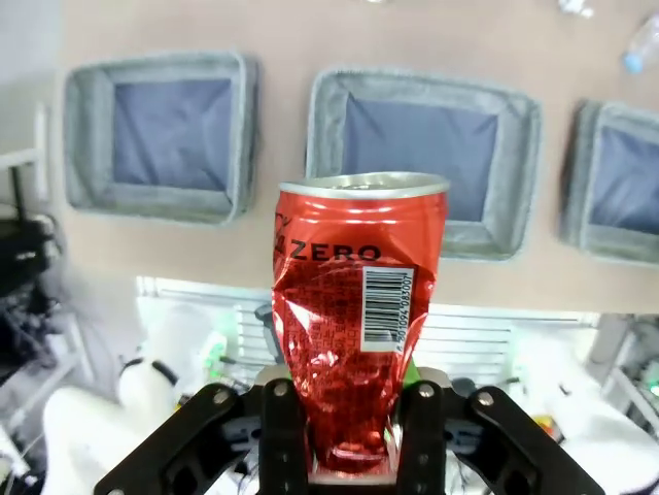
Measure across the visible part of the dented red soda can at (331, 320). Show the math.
True size ≈ 4.1 cm
Opposite edges: (274, 317), (421, 325)
Size in pixels = √((421 - 274)² + (325 - 317)²) = 147 px
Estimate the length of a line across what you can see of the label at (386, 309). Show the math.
True size ≈ 1.2 cm
Opposite edges: (362, 309), (409, 310)
Size in pixels = √((409 - 362)² + (310 - 309)²) = 47 px
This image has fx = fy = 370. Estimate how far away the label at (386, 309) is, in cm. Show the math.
Distance = focal length · true size / size in pixels = 370 · 1.2 / 47 = 9.4 cm
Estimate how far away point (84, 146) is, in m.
0.47
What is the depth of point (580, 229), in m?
0.44
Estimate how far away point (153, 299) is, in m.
0.76
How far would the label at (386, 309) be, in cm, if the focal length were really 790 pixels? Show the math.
Distance = focal length · true size / size in pixels = 790 · 1.2 / 47 = 20.2 cm
